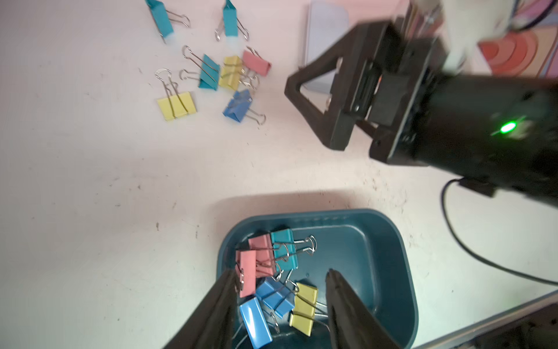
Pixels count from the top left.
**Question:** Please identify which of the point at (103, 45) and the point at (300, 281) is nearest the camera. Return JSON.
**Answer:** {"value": "point at (300, 281)"}

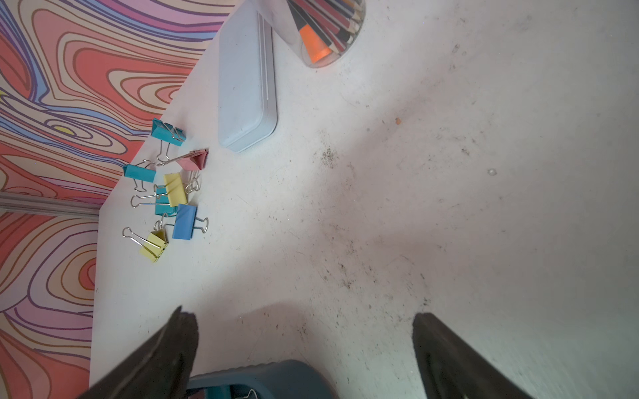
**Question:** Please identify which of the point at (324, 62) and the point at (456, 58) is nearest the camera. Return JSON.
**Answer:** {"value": "point at (456, 58)"}

